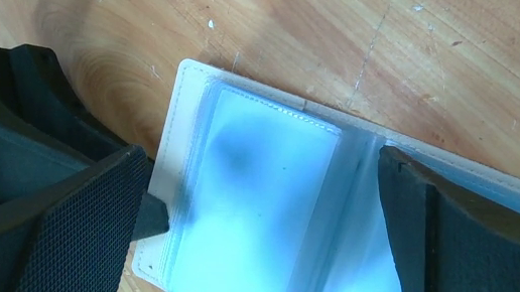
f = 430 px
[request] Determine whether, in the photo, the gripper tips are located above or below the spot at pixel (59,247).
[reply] Above.
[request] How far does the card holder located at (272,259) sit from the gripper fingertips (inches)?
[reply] 1.6 inches.
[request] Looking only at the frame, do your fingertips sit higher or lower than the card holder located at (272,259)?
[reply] Higher.
